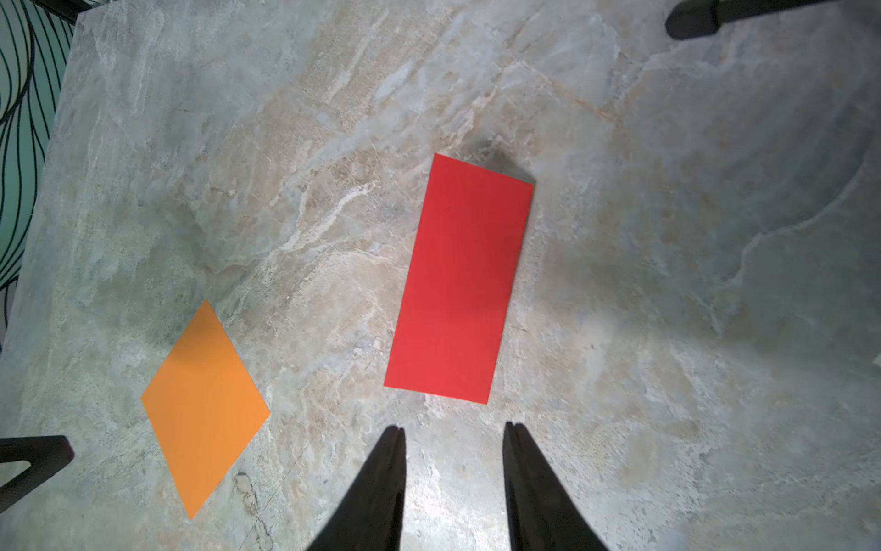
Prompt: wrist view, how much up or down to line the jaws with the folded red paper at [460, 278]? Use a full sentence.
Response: According to the wrist camera, the folded red paper at [460, 278] sits relative to the claw's center line at 0.010 metres up.

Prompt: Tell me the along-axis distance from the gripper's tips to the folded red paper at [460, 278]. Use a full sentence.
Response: To be level with the folded red paper at [460, 278], the gripper must still advance 0.087 metres.

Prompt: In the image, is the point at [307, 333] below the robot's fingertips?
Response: No.

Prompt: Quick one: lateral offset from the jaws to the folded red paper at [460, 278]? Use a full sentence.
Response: In the left-right direction, the folded red paper at [460, 278] is displaced from the claw by 0.005 metres right.

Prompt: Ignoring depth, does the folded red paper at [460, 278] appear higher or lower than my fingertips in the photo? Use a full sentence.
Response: In the photo, the folded red paper at [460, 278] appears higher than the fingertips.

